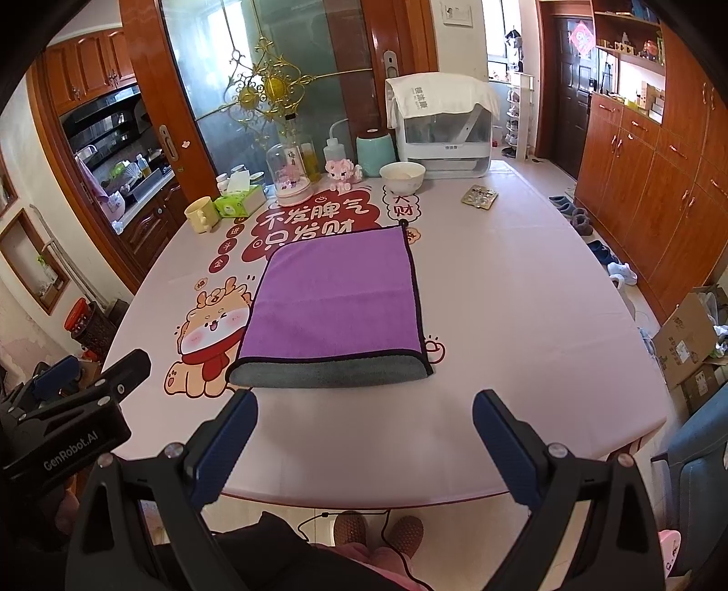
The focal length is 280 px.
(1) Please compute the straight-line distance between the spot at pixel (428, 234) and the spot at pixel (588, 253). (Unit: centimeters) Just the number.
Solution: 37.1
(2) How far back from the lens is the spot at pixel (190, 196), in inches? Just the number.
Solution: 34.7
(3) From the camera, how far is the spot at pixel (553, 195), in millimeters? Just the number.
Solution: 1915
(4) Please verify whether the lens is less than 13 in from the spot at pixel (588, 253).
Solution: No.
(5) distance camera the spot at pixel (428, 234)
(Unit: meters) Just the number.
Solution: 0.543
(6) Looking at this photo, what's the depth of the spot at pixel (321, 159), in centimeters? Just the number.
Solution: 78.3
